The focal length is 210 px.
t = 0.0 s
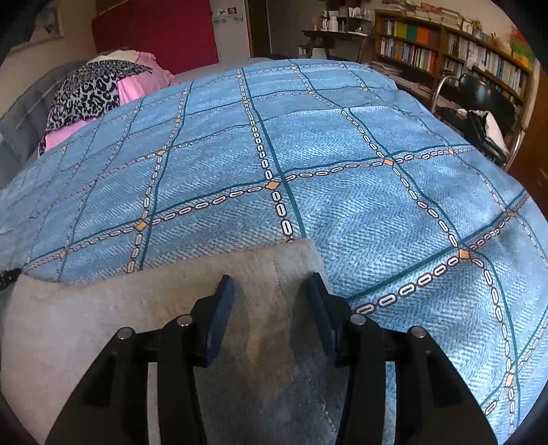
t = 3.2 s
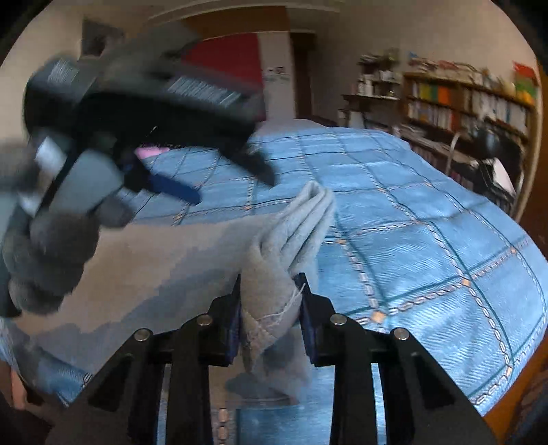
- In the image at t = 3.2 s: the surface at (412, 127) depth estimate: 70.6 inches
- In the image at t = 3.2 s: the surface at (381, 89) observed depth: 86.6 inches
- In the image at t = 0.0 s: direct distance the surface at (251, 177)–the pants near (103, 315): 6.8 inches
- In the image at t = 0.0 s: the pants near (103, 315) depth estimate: 4.1 inches
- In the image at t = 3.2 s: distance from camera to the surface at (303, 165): 20.1 inches
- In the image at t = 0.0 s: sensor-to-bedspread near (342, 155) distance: 8.0 inches
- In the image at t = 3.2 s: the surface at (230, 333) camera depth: 2.9 inches
